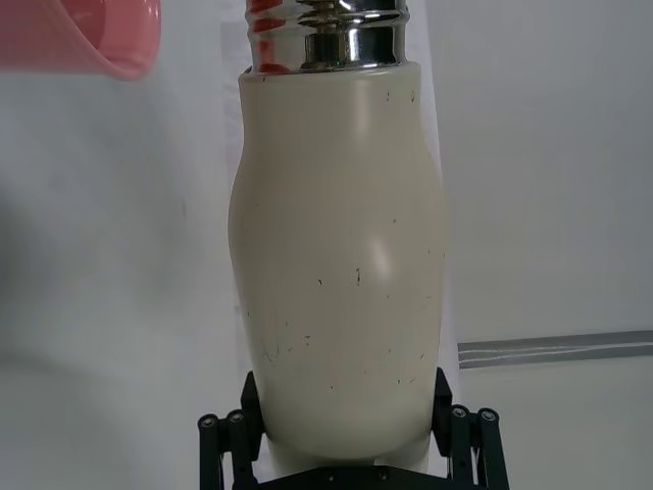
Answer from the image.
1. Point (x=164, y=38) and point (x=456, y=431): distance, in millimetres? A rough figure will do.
381 millimeters.
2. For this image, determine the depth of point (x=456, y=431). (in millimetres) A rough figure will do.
143 millimeters.
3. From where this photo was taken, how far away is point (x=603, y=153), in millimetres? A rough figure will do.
726 millimeters.
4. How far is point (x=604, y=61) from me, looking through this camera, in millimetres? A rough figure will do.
719 millimeters.
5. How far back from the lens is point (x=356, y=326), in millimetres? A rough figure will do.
118 millimeters.
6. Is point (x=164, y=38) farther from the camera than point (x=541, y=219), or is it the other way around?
Point (x=541, y=219).
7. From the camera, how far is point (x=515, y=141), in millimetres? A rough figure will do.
731 millimeters.
